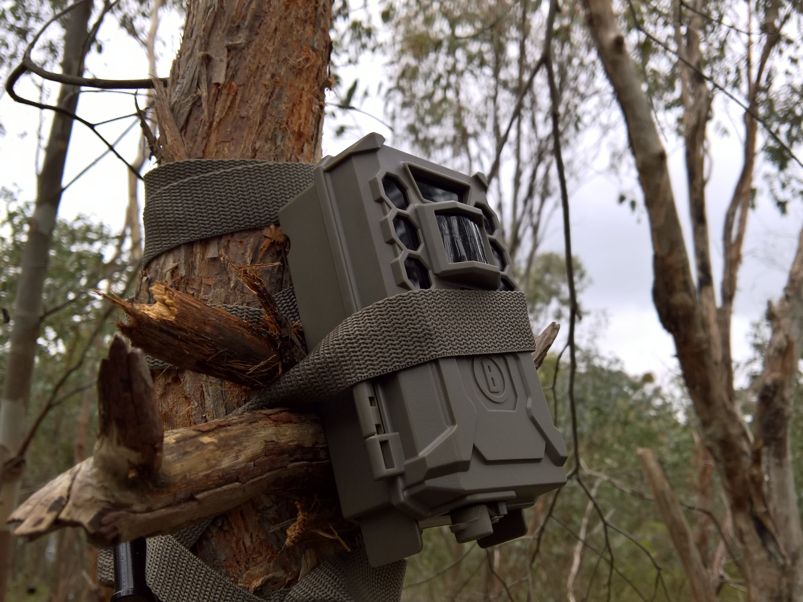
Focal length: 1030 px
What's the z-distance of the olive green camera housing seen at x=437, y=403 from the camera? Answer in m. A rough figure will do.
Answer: 0.32 metres
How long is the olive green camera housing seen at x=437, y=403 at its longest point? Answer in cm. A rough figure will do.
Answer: 14 centimetres
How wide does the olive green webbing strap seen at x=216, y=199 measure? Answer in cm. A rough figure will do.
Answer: 3 centimetres
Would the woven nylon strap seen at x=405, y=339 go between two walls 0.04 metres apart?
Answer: yep
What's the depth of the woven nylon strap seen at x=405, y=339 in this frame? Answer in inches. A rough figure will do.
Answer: 13 inches
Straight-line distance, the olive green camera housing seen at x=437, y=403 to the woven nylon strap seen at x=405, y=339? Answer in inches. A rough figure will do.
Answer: 1 inch
